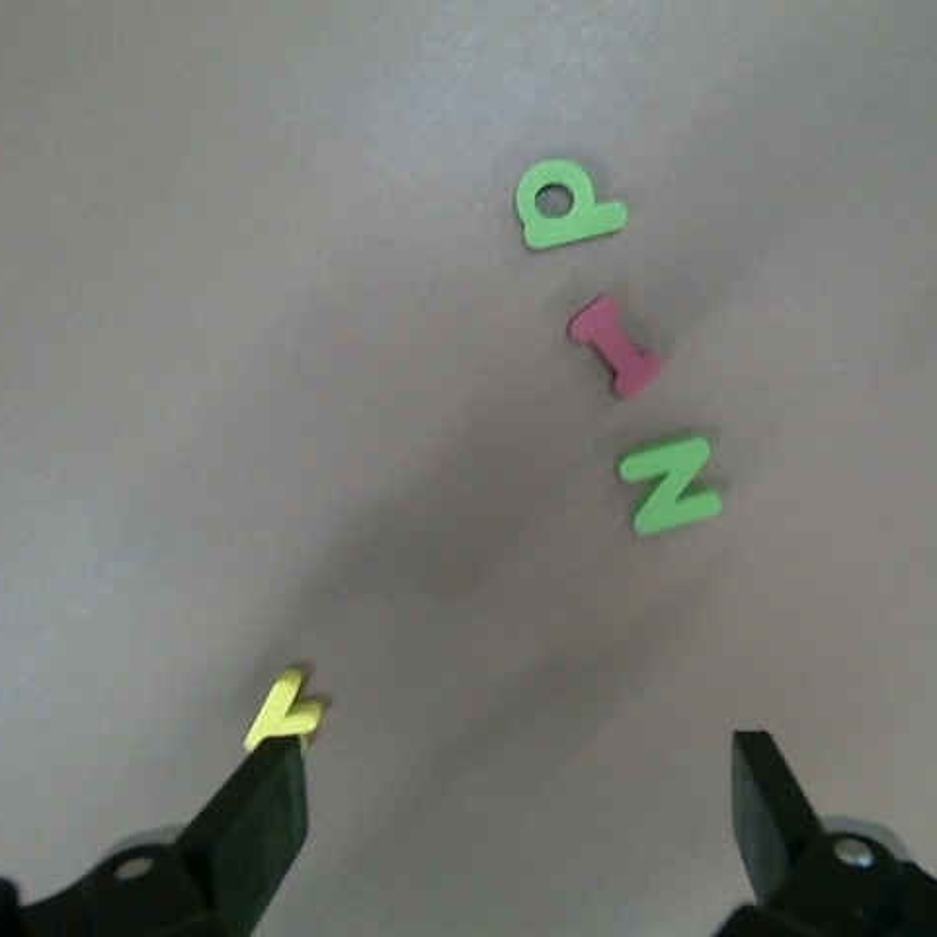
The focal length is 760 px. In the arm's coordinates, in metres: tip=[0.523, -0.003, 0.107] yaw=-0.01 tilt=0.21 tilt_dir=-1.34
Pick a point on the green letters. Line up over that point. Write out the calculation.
Green letters: pixel (672, 488)
Going straight down, the gripper lands at: (520, 539)
Error right in the image ≈ 0.053 m
Error up in the image ≈ 0.020 m
Image right, in the arm's axes = (cos(yaw), sin(yaw)) = (cos(-0.01), sin(-0.01)) = (1.000, -0.010)
Image up, in the arm's axes = (-sin(yaw), cos(yaw)) = (0.010, 1.000)
Move = error right · image right + error up · image up = 0.053 · (1.000, -0.010) + 0.020 · (0.010, 1.000) = (0.053, 0.019) m
Goal = tip + move = (0.523, -0.003) + (0.053, 0.019) = (0.576, 0.016) m
Length of the move = √(0.053² + 0.019²) = 0.056 m
Already lined up (within 0.02 m)? 0.056 ≥ 0.02, so no
